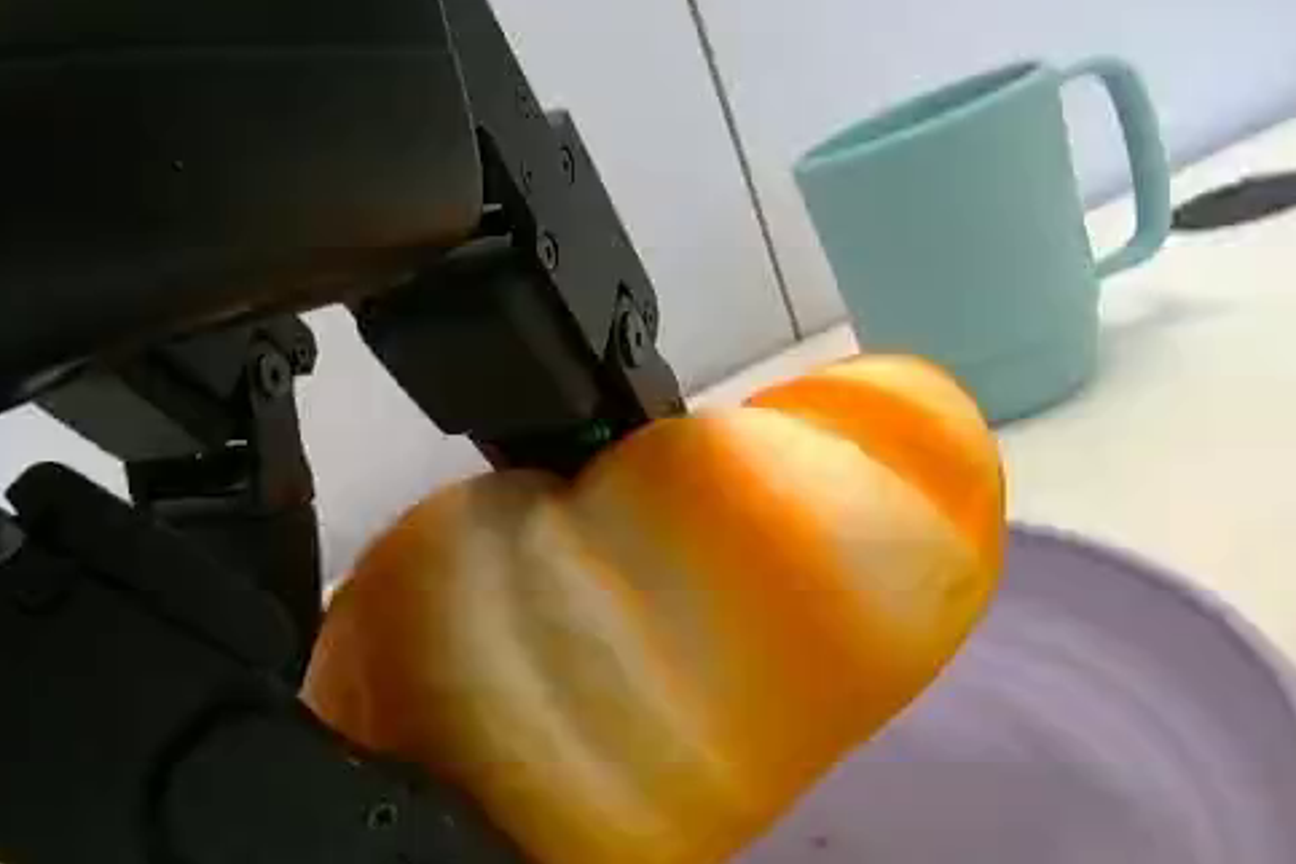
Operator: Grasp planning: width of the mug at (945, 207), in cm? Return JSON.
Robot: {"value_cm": 11.1}
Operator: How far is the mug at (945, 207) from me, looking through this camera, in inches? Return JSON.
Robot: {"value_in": 12.5}
